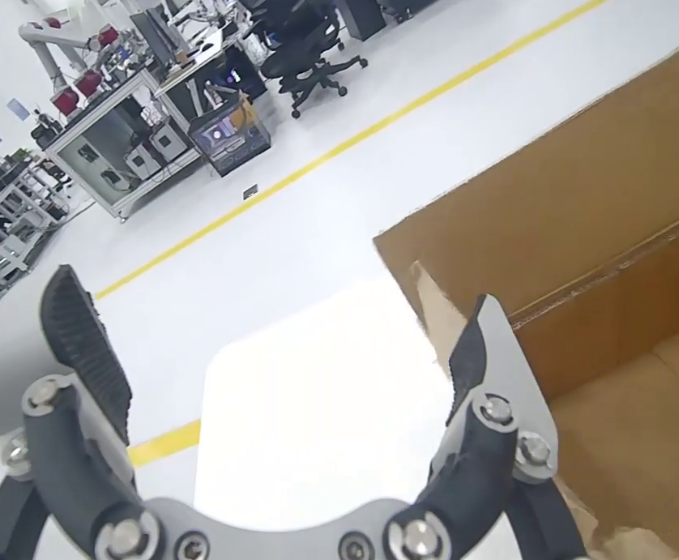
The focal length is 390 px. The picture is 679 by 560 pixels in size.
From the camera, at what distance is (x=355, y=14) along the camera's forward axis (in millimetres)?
3298

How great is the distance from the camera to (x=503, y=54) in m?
2.194

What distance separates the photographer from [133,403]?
168.9 centimetres

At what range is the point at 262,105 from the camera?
3.569m

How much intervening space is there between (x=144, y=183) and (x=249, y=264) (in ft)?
6.262

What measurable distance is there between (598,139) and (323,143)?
2356mm

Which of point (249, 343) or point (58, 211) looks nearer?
point (249, 343)

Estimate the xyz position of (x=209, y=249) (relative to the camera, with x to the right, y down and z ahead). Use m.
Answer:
(-0.796, -0.190, 2.303)

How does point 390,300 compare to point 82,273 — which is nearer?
point 390,300

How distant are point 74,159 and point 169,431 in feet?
9.262

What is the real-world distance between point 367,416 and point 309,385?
10.8cm

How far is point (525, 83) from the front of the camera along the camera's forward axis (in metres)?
1.935

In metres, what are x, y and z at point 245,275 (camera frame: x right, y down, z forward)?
(-0.476, -0.021, 1.944)

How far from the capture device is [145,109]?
3.541m

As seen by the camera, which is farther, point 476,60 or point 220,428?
point 476,60

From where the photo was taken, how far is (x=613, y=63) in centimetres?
174.5

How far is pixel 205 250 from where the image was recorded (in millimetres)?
2308

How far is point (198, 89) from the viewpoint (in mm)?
2813

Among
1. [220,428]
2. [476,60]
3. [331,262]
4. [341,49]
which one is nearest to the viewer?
[220,428]

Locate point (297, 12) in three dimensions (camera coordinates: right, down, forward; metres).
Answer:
(-0.281, -1.864, 2.626)

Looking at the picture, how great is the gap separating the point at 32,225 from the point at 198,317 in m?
4.078

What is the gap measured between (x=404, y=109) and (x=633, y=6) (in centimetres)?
117.0

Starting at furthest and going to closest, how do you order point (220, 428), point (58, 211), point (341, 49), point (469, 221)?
point (58, 211)
point (341, 49)
point (220, 428)
point (469, 221)
